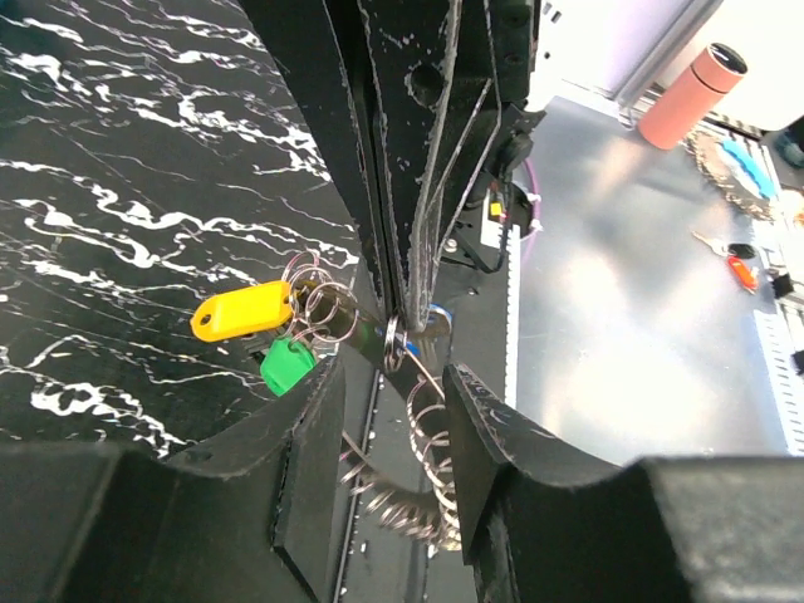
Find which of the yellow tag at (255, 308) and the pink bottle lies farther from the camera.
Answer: the pink bottle
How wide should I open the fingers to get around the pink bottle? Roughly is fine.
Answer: about 0.06 m
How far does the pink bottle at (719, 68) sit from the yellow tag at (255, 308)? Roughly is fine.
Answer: about 0.70 m
